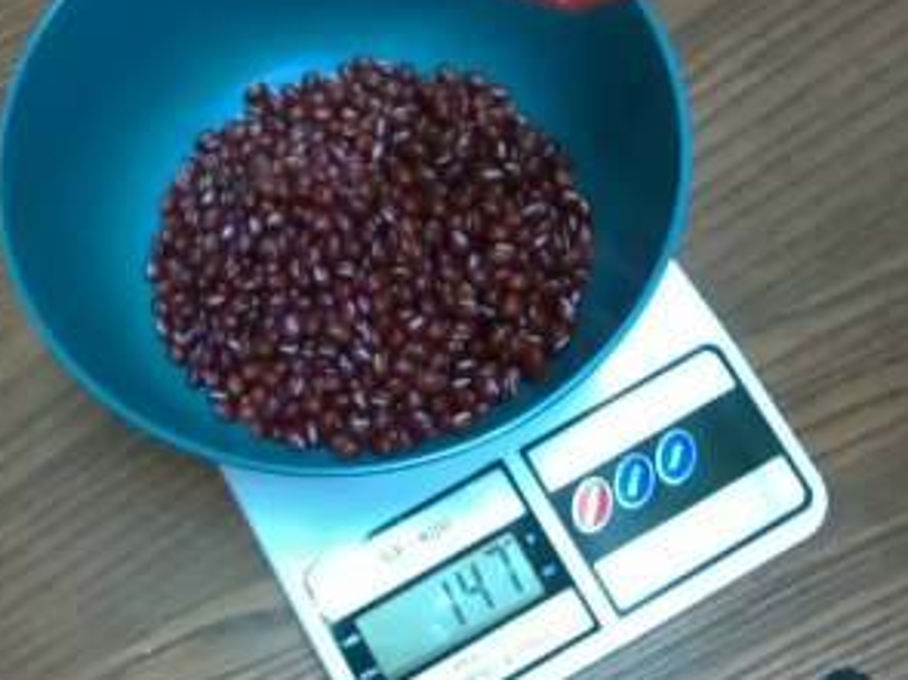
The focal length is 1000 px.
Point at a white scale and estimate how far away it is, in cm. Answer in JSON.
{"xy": [478, 570], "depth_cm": 29.0}
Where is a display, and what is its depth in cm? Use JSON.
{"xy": [429, 620], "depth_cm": 28.7}
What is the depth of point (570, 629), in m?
0.28
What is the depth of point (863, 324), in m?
0.32
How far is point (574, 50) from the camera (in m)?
0.27
